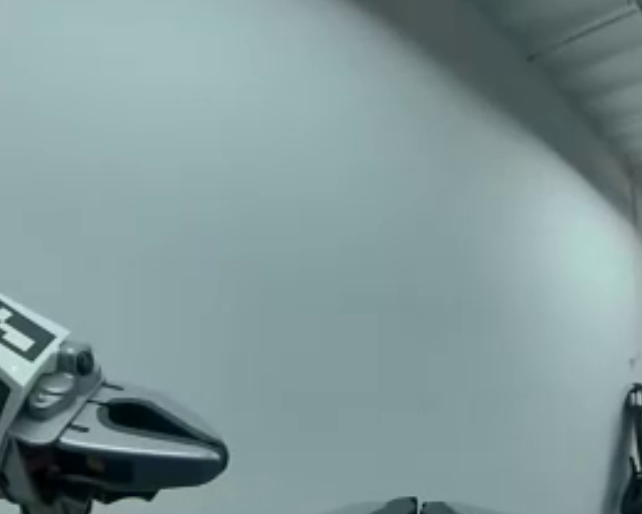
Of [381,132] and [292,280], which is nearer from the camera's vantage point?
[292,280]

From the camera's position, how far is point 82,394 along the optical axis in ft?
0.784

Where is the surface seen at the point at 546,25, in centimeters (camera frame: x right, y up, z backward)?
(87.4, 101.6, -128.2)

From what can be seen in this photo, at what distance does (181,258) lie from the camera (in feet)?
2.461

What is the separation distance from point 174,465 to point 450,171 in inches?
43.52

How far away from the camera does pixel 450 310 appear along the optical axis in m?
1.045

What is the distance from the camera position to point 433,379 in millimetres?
981

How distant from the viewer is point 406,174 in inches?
40.59

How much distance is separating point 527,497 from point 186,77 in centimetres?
173.6

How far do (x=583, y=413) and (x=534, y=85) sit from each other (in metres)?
1.575

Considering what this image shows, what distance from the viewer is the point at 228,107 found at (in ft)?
2.734

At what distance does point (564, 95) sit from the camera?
1590mm

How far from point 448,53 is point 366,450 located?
1.292 m

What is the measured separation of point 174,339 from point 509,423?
1.104 meters

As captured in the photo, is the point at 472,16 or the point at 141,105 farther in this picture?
the point at 472,16

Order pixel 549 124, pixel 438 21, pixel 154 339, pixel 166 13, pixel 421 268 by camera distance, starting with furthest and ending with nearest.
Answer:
pixel 549 124, pixel 438 21, pixel 421 268, pixel 166 13, pixel 154 339

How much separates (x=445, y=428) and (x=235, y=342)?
66.2 cm

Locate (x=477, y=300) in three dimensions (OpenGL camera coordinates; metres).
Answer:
(0.492, -0.131, -1.102)

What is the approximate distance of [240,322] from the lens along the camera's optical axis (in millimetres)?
781

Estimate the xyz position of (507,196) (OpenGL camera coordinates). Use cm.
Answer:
(66.1, 23.8, -124.3)

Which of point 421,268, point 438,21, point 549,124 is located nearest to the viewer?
point 421,268

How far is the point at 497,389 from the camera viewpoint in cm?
109.7

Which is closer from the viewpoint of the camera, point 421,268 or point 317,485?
point 317,485
